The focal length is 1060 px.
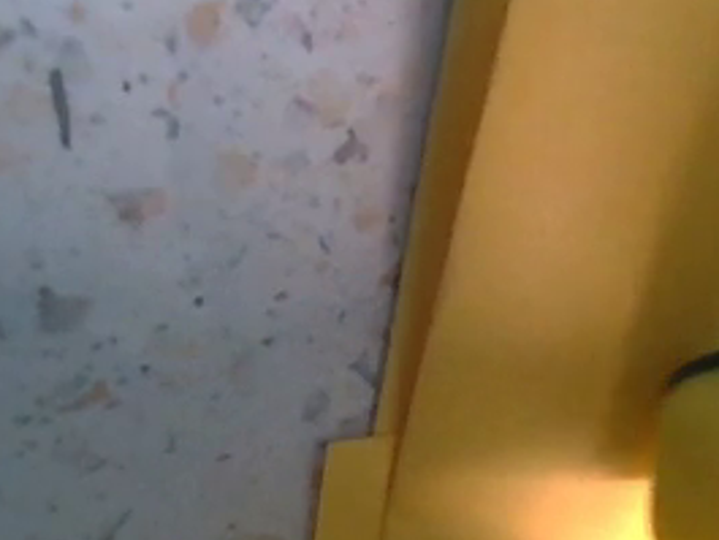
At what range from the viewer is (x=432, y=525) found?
0.08 metres

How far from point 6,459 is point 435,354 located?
0.03 meters

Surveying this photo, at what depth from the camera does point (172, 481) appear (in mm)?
70

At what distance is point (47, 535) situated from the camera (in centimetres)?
6.6

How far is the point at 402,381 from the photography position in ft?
0.26

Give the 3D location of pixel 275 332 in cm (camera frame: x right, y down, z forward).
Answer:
(-0.5, 0.4, 7.2)

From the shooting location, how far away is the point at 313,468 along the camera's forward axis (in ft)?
0.25

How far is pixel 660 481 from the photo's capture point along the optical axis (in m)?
0.08

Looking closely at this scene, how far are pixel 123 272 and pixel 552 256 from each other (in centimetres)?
3.2

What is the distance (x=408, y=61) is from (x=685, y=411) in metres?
0.03

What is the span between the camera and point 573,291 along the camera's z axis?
8.1cm

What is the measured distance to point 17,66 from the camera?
0.06 m

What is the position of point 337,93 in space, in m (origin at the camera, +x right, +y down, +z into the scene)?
(-0.001, -0.011, 0.070)

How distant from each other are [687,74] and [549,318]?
0.86 inches

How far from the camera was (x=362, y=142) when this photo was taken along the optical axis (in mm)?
72

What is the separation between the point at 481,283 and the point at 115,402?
0.03 metres

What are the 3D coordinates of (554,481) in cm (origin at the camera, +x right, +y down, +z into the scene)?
(1.6, 1.8, 8.6)
